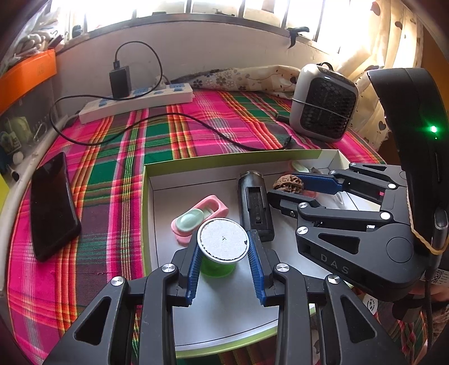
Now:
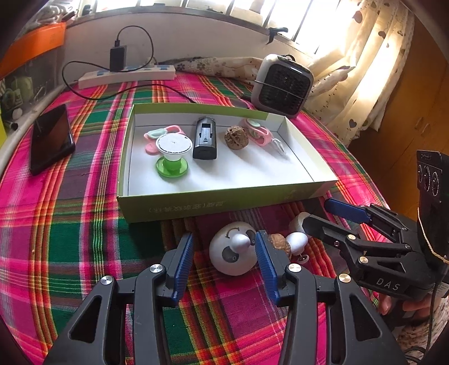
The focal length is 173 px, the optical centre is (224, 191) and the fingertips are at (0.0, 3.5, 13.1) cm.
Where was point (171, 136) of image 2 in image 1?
[215, 224]
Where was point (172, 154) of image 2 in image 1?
[222, 262]
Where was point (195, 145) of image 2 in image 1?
[246, 227]
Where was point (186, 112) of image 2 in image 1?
[220, 166]
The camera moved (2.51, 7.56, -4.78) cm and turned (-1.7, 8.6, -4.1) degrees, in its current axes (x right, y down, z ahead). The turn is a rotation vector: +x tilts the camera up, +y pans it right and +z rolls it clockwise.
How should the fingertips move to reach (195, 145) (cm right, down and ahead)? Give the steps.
Same point in image 1: (246, 227)
Lens distortion: small
With the camera's turn undone = (246, 227) rotated by (1.7, -8.6, 4.1) degrees = (217, 222)
Disparity in y = 222 − 145 = 77 px
Pixels from centre = 222 − 191 = 31 px
Depth = (focal length × move down − pixels from centre × move ahead) ÷ disparity = (173 × 7.56 − 31 × (-4.78)) ÷ 77 = (1307.88 − (-148.18)) ÷ 77 = 1456.06 ÷ 77 = 18.9 cm
Right of the camera ≈ -3.3 cm
Down from the camera ≈ -5.2 cm
From the fingertips = (right, down, depth) − fingertips = (-3.3, -5.2, 18.9) − (0.0, 3.5, 13.1) = (-3.3, -8.7, 5.8) cm
Would closing now pinch that exact spot? no
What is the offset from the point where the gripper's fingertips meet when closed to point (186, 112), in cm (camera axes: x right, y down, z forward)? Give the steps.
Same point in image 1: (220, 166)
Lens distortion: too large to triangulate
Depth ≈ 21.1 cm
Right of the camera ≈ -5.1 cm
Down from the camera ≈ -10.5 cm
From the fingertips = (right, down, depth) − fingertips = (-5.1, -10.5, 21.1) − (0.0, 3.5, 13.1) = (-5.1, -14.0, 8.0) cm
Would closing now pinch that exact spot? no
